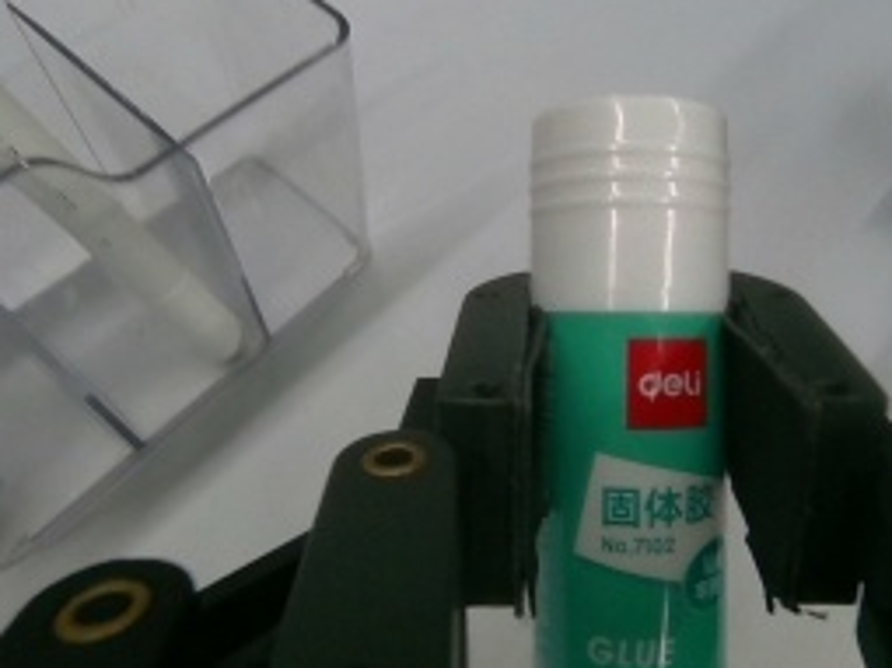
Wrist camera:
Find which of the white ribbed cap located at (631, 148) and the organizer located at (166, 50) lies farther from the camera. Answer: the organizer
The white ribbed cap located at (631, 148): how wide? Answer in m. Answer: about 0.023 m
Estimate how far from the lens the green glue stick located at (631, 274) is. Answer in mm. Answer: about 84 mm
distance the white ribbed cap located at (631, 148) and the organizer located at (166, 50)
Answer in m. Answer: about 0.157 m
